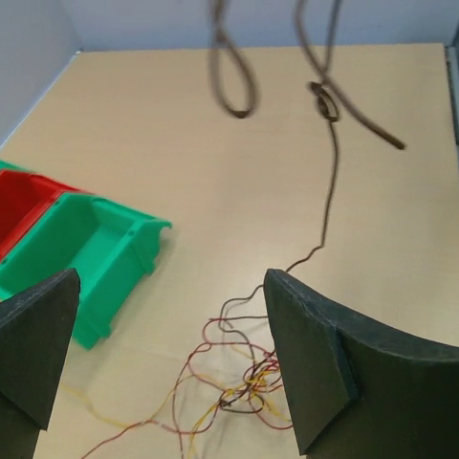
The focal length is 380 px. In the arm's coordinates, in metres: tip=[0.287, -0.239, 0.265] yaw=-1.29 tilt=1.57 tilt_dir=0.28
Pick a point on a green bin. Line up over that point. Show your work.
Green bin: at (88, 233)
Going straight down, the gripper lands at: (238, 420)
Gap right in the picture ≈ -0.173 m
Gap up in the picture ≈ 0.230 m
Picture right, in the arm's axes = (cos(yaw), sin(yaw)) = (cos(-1.29), sin(-1.29)) = (0.277, -0.961)
Picture up, in the arm's axes = (-sin(yaw), cos(yaw)) = (0.961, 0.277)
Move = gap right × picture right + gap up × picture up = -0.173 × (0.277, -0.961) + 0.230 × (0.961, 0.277) = (0.173, 0.230) m
Target = tip + move = (0.287, -0.239) + (0.173, 0.230) = (0.460, -0.009) m
Distance to move = √(0.173² + 0.230²) = 0.288 m
Lined up already (within 0.02 m)? 0.288 ≥ 0.02, so no
